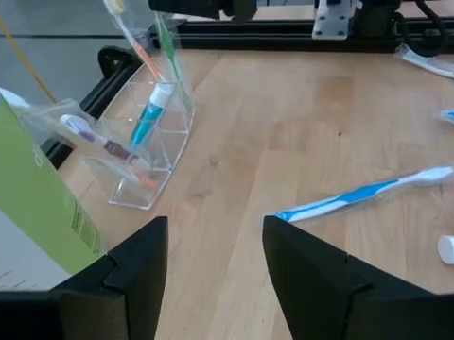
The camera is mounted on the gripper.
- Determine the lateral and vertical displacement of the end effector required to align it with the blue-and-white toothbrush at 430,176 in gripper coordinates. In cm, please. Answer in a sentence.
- Shift 22.4 cm to the right and 4.6 cm down.
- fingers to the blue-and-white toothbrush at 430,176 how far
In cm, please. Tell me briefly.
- Approximately 28.9 cm.
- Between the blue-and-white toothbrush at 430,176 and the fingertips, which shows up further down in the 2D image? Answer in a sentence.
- The fingertips are further down in the 2D image.
